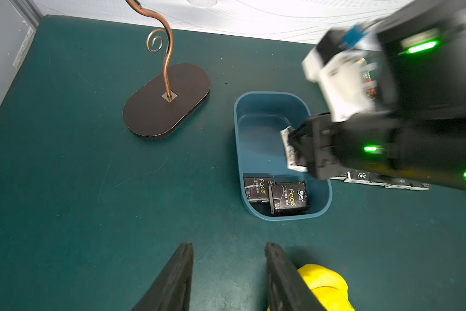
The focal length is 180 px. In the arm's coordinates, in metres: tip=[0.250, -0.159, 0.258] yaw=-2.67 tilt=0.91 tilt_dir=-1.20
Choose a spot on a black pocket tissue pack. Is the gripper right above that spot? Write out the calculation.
Black pocket tissue pack: pixel (289, 152)
Where the gripper would land: (212, 247)
Offset right in the image ≈ 0.108 m
Offset up in the image ≈ 0.121 m
Image right, in the arm's axes = (cos(yaw), sin(yaw)) = (cos(-2.67), sin(-2.67)) = (-0.891, -0.454)
Image up, in the arm's axes = (-sin(yaw), cos(yaw)) = (0.454, -0.891)
Move = offset right · image right + offset up · image up = 0.108 · (-0.891, -0.454) + 0.121 · (0.454, -0.891) = (-0.041, -0.157) m
Goal = tip + move = (0.250, -0.159) + (-0.041, -0.157) = (0.209, -0.316) m
Distance to move = √((-0.041)² + (-0.157)²) = 0.162 m
Lined up (within 0.02 m)? 0.162 ≥ 0.02, so no
